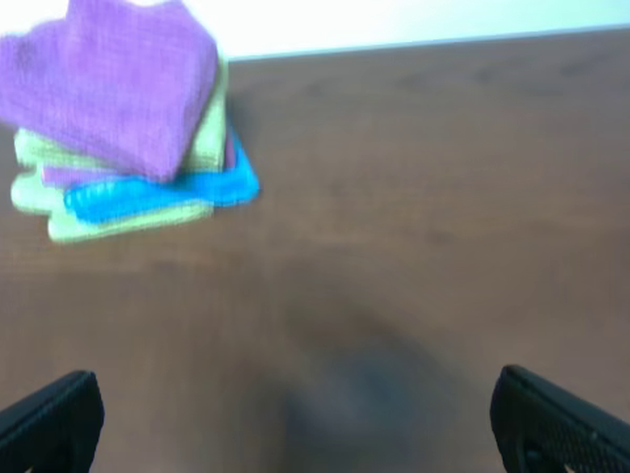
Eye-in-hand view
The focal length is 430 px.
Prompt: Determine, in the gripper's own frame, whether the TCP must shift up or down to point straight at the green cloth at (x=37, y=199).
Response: Down

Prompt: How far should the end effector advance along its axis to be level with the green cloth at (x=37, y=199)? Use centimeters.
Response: 26.3 cm

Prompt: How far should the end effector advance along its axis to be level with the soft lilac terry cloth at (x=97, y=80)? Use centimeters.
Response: 25.5 cm

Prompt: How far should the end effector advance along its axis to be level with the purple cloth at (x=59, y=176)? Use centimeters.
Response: 24.2 cm

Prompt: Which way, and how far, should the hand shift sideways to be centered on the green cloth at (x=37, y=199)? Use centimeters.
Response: Left 21.3 cm

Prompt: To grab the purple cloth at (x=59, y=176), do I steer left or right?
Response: Left

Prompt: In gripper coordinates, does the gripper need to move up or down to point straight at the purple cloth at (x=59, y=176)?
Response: Down

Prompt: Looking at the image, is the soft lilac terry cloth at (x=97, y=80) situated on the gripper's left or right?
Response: Left

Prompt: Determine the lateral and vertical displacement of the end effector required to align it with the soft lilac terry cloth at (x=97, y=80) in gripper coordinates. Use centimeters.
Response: Left 13.9 cm, up 3.9 cm

